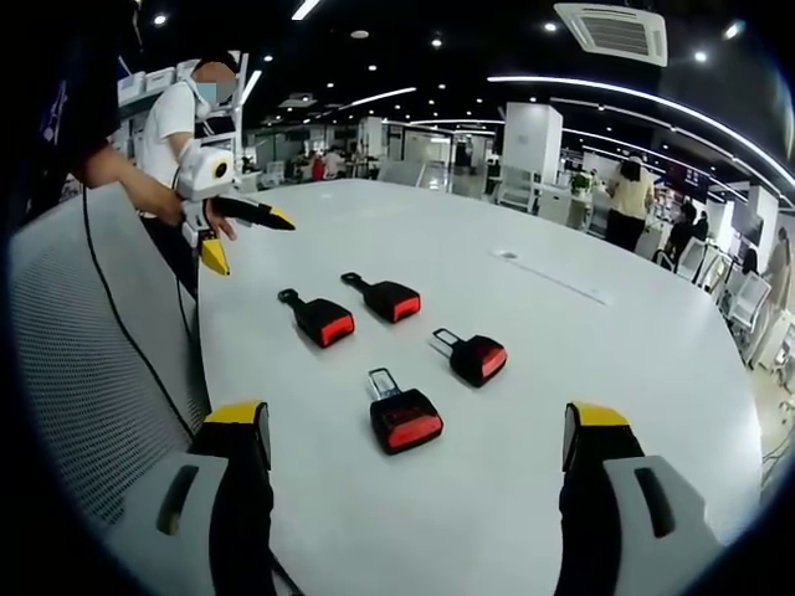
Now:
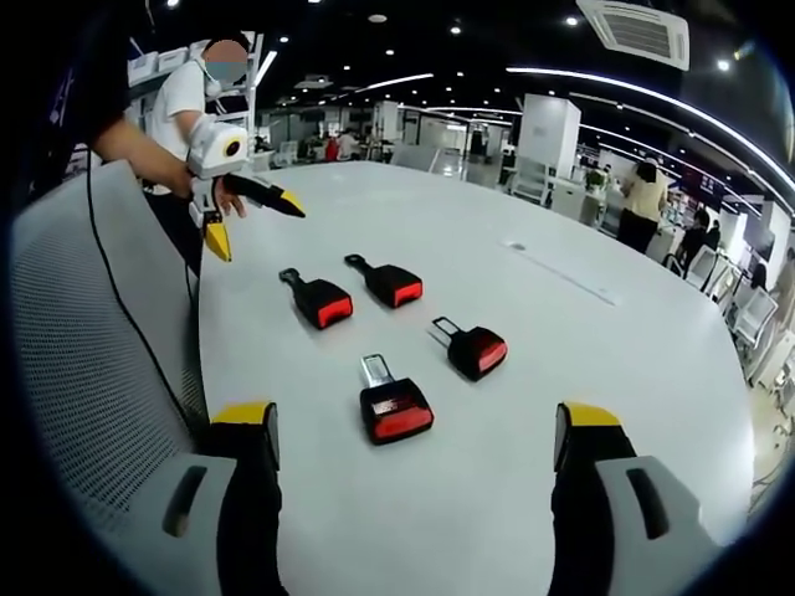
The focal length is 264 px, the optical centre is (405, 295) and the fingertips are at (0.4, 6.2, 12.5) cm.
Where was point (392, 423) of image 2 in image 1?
[404, 432]
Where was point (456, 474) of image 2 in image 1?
[468, 477]
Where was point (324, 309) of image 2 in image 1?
[327, 328]
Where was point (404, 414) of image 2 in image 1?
[415, 423]
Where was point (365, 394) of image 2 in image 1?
[375, 406]
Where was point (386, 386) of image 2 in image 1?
[395, 398]
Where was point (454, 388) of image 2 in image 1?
[458, 395]
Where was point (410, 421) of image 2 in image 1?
[421, 429]
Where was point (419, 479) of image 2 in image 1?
[433, 485]
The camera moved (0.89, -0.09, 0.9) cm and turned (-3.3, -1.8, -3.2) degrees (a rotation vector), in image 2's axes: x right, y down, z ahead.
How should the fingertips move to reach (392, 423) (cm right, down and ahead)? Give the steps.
In image 1: (404, 432)
Lens distortion: small
With the camera's turn undone = (404, 432) rotated by (3.3, 1.8, 3.2) degrees = (405, 413)
Parallax in x = 405 - 392 = 13 px
Pixels from centre = 405 - 405 = 0 px
Depth = (focal length * move right - pixels from centre * move ahead) / parallax = (264 * 0.89 - 0 * 0.9) / 13 = (234.96 - 0) / 13 = 234.96 / 13 = 18.1 cm
Right of the camera: about -0.9 cm
Down from the camera: about 9.6 cm
Offset = (right, down, depth) - fingertips = (-0.9, 9.6, 18.1) - (0.4, 6.2, 12.5) = (-1.3, 3.4, 5.6) cm
Between the fingers? no
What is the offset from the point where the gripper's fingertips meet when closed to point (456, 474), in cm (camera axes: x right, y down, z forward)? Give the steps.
In image 1: (468, 477)
Lens distortion: too large to triangulate
Estimated depth: about 17.0 cm
Right of the camera: about 4.0 cm
Down from the camera: about 14.2 cm
Offset = (right, down, depth) - fingertips = (4.0, 14.2, 17.0) - (0.4, 6.2, 12.5) = (3.6, 8.0, 4.5) cm
Between the fingers? no
